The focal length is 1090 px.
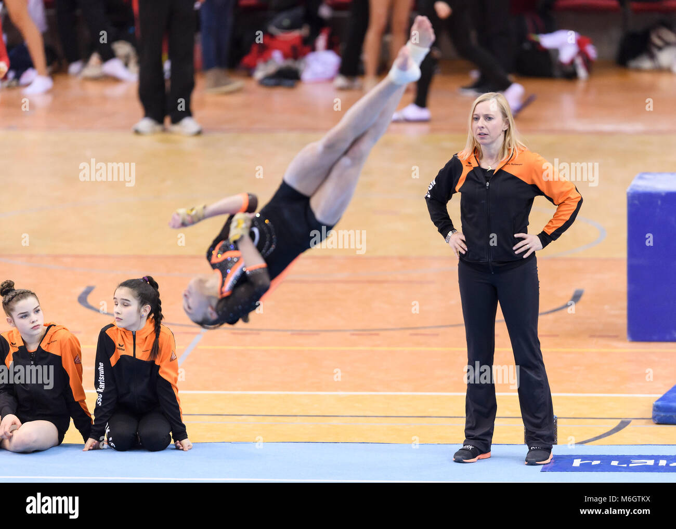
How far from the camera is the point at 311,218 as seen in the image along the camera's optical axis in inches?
182

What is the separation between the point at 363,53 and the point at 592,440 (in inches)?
434

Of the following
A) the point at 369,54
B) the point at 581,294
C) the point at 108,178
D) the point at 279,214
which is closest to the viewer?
the point at 279,214

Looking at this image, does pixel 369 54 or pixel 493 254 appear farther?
pixel 369 54

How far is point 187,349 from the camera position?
6703mm

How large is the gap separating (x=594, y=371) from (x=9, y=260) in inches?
178

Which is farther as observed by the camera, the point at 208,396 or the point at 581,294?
the point at 581,294

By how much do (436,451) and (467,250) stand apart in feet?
3.23

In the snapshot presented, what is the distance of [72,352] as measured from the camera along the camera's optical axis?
5172mm

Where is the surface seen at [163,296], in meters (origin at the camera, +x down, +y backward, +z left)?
(0.22, -7.54, 1.21)

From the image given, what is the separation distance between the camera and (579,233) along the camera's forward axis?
29.7ft

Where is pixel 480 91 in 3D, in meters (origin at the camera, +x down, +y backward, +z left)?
(-2.22, -13.89, -1.83)

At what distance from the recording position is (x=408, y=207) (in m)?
9.81

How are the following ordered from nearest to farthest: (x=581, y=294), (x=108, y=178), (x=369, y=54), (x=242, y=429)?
(x=242, y=429) < (x=581, y=294) < (x=108, y=178) < (x=369, y=54)

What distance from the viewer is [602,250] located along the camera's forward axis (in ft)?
28.0

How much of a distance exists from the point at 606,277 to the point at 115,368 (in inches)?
164

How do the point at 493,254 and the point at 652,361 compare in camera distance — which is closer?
the point at 493,254

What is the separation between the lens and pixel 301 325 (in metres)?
7.14

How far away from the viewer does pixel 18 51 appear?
14.6 metres

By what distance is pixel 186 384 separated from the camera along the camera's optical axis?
615 centimetres

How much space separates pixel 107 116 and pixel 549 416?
30.9 ft

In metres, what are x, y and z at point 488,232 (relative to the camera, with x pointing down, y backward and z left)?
(-0.14, -4.66, -0.64)

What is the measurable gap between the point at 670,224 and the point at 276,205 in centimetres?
301
